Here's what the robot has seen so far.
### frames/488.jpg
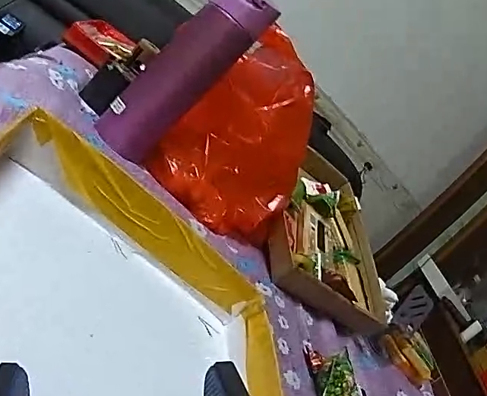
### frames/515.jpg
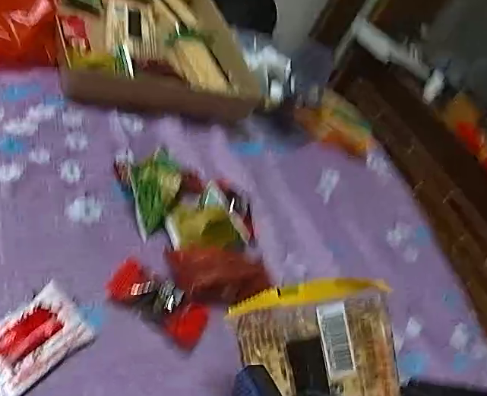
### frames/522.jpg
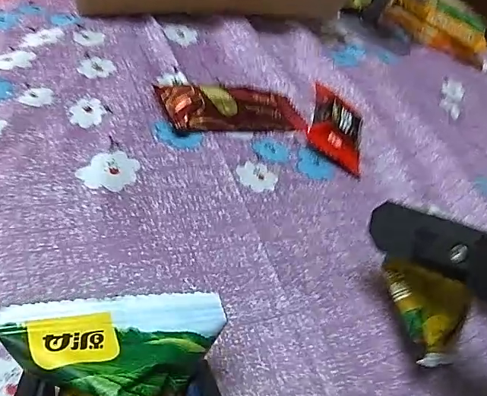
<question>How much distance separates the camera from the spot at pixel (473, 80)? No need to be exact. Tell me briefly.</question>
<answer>About 45 cm.</answer>
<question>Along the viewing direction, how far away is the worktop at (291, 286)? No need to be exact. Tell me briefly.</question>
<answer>It's about 18 cm away.</answer>
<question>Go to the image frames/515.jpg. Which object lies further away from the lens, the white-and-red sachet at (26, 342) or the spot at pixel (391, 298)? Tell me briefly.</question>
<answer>Farther: the spot at pixel (391, 298)</answer>
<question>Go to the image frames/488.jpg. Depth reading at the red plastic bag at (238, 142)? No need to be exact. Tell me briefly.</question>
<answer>It's roughly 50 cm from the lens.</answer>
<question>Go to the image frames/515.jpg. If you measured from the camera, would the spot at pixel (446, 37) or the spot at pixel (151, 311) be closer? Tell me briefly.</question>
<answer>The spot at pixel (151, 311) is nearer.</answer>
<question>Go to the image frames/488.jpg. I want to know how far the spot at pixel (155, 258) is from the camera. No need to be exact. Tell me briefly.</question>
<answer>34 cm from the camera.</answer>
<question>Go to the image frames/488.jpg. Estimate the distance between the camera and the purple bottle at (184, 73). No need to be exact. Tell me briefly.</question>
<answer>44 cm from the camera.</answer>
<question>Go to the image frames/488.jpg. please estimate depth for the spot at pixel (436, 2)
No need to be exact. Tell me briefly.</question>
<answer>Close to 180 cm.</answer>
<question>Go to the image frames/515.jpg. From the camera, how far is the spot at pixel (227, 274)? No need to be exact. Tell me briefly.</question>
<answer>30 cm from the camera.</answer>
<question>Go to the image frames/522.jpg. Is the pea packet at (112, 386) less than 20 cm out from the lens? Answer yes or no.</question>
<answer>yes</answer>
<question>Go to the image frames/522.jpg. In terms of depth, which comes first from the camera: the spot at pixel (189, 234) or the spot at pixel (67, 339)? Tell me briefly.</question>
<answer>The nearer one is the spot at pixel (67, 339).</answer>
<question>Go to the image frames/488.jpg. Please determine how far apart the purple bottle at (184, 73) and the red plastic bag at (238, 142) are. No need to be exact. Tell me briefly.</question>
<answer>Looks like 10 cm.</answer>
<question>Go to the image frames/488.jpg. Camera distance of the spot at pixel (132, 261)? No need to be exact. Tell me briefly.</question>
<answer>That's 32 cm.</answer>
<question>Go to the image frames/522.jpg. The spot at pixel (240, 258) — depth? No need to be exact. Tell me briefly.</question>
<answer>Estimated at 18 cm.</answer>
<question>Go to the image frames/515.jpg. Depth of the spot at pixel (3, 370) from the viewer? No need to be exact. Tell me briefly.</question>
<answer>18 cm or so.</answer>
